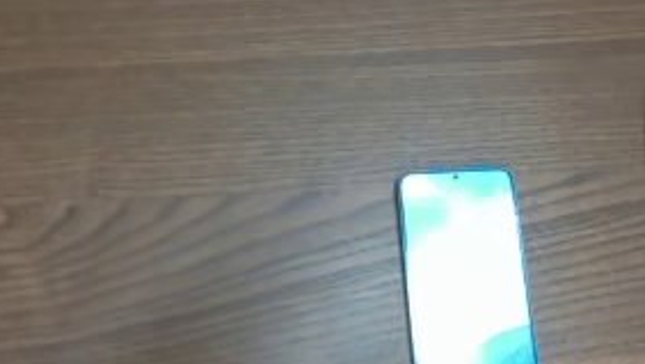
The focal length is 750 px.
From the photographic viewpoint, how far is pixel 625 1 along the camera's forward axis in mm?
520

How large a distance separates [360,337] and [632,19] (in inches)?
11.75

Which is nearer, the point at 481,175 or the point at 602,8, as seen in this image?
the point at 481,175

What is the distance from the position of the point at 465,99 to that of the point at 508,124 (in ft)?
0.110

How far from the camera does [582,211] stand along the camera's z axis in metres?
0.476

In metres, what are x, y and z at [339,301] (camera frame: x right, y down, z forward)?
(0.012, 0.072, 0.453)

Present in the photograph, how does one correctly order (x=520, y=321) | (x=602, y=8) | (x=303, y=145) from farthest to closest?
(x=602, y=8)
(x=303, y=145)
(x=520, y=321)

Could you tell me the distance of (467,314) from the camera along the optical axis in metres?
0.447

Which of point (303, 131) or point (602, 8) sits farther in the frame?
point (602, 8)

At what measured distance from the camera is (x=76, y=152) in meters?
0.469

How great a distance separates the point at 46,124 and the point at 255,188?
13.3 centimetres

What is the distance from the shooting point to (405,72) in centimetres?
49.5

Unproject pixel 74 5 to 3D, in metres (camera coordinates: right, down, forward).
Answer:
(-0.159, -0.114, 0.495)

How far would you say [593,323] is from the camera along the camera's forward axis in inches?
17.98

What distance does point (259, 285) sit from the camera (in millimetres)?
453

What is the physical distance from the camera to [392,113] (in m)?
0.487

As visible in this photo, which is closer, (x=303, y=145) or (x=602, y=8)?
(x=303, y=145)

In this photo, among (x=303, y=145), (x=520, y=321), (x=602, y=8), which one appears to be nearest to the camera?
(x=520, y=321)

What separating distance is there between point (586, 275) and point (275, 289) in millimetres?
197

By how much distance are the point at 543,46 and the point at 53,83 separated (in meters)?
0.323

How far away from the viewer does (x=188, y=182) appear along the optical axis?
468 millimetres

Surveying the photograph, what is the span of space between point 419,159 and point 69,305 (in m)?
0.228

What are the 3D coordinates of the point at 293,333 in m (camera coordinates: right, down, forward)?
(-0.016, 0.089, 0.447)
